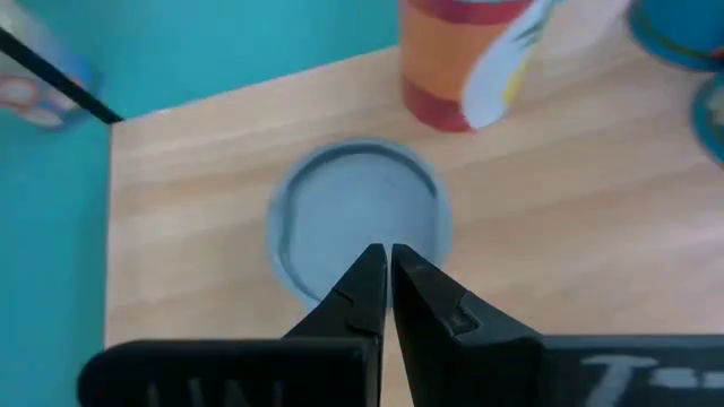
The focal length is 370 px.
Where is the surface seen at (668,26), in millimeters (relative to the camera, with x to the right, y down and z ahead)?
(154, -89, 184)

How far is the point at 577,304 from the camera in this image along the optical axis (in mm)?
163

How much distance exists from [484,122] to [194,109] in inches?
6.66

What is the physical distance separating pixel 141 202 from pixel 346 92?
5.20 inches

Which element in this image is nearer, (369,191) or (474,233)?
(369,191)

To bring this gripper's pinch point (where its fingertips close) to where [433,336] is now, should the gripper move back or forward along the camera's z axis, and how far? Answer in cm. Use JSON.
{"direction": "back", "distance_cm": 4.3}

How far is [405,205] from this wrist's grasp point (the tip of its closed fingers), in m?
0.032

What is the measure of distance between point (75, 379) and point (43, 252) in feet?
0.304

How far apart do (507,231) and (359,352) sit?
158 millimetres

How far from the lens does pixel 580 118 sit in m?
0.191

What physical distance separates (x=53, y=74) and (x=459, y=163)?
0.214m

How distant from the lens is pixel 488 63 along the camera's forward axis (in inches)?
5.72

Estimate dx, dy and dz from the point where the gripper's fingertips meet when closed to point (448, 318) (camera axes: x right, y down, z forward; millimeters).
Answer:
(5, 2, -44)

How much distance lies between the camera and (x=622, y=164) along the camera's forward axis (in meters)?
0.181

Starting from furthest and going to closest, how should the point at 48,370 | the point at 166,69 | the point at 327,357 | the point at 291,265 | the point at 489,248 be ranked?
the point at 166,69 → the point at 48,370 → the point at 489,248 → the point at 291,265 → the point at 327,357

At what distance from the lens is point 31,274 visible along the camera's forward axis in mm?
252

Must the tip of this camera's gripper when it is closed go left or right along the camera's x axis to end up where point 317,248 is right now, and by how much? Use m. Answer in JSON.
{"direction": "left", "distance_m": 0.026}

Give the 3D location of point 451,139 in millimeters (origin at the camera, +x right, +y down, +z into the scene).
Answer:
(48, -34, 196)

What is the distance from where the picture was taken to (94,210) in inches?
10.31

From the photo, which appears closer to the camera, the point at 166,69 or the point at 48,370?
the point at 48,370

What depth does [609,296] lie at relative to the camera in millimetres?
162

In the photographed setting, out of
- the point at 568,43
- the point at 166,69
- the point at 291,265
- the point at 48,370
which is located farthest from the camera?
the point at 166,69

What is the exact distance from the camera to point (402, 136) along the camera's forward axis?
20.1cm

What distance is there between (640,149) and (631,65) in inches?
2.00

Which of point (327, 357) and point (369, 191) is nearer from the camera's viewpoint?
point (327, 357)

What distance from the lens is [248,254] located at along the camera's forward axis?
0.624 ft

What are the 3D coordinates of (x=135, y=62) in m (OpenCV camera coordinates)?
(-0.186, -0.116, 0.303)
